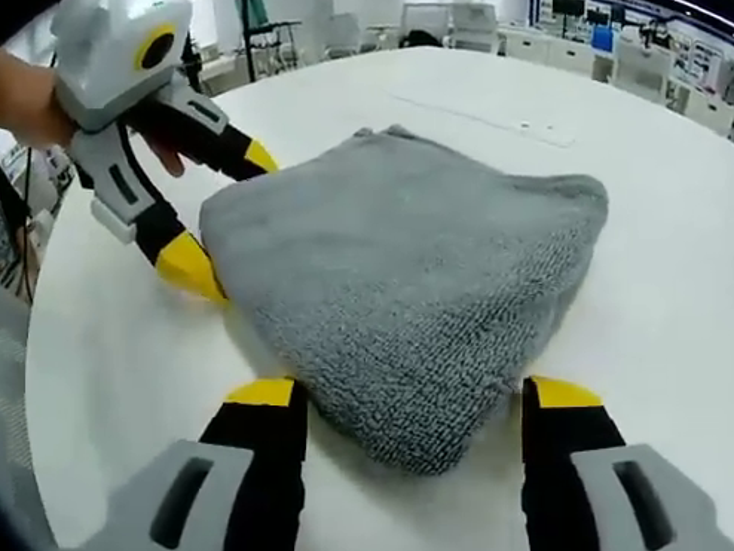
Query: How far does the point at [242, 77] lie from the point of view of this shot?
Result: ~185.9 cm
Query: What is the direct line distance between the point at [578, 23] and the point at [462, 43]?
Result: ~351.3 cm
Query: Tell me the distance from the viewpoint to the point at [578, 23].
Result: ~301.8 cm
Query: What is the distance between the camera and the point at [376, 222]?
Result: ~15.9 cm
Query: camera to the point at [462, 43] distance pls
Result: ~209.5 cm
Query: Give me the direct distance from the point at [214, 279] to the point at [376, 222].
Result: ~9.7 cm
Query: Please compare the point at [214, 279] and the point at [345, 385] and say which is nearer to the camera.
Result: the point at [345, 385]
